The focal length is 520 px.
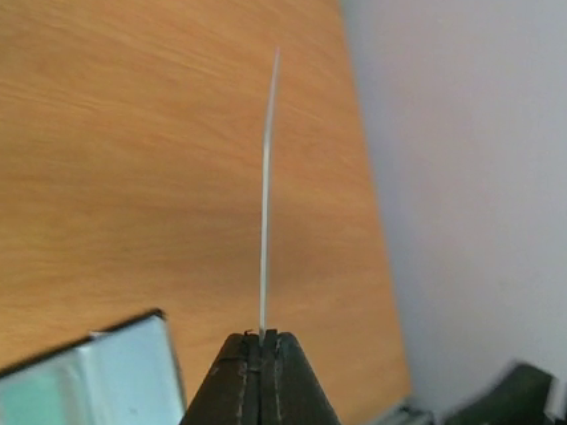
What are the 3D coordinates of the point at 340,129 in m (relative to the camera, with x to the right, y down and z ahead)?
(0.083, -0.121, 0.757)

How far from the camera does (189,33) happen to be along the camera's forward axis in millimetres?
500

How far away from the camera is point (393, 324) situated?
768 mm

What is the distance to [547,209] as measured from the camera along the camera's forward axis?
0.723m

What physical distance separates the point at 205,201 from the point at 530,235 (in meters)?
0.489

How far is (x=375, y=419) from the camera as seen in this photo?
2.158 feet

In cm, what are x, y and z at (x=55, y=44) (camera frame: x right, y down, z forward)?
(-16.7, -12.2, 36.3)

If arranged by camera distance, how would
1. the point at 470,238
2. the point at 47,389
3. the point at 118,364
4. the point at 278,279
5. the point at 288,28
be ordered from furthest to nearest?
the point at 470,238 → the point at 288,28 → the point at 278,279 → the point at 118,364 → the point at 47,389

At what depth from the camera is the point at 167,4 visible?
48.3 cm

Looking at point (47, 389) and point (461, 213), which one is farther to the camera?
point (461, 213)

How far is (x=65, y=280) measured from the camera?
0.336 meters

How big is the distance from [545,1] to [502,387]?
672 mm

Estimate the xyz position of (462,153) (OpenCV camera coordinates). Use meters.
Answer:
(0.267, -0.089, 0.785)

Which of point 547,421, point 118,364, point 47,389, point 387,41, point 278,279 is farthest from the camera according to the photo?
point 387,41

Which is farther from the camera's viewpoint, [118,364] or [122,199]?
[122,199]

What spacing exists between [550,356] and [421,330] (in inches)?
6.75

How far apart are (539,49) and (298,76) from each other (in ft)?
1.156

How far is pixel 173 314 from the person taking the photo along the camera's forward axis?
41.0cm

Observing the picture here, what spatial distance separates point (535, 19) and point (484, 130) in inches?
6.81

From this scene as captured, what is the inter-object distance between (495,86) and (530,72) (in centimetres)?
4.9

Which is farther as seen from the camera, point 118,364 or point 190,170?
point 190,170

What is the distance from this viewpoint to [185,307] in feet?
1.389

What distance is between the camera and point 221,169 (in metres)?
0.499
